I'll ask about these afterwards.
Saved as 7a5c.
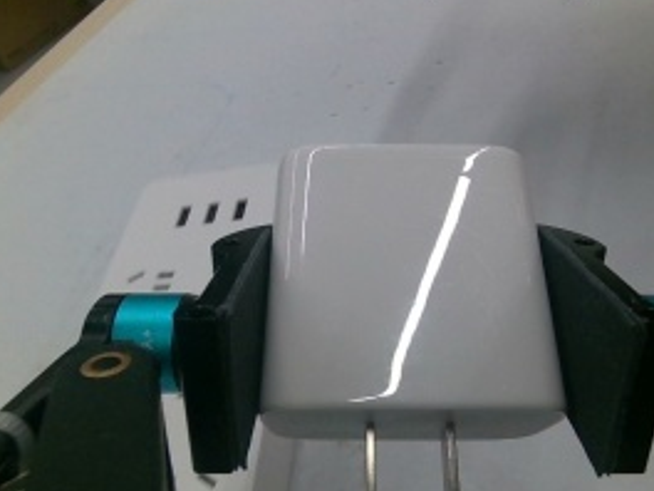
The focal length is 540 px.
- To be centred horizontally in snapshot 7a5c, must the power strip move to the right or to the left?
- Right
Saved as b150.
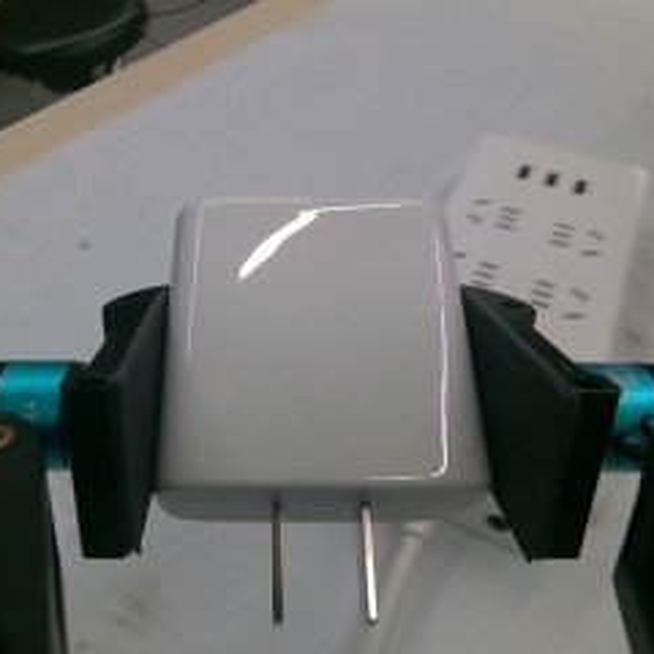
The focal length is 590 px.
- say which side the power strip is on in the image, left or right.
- Right
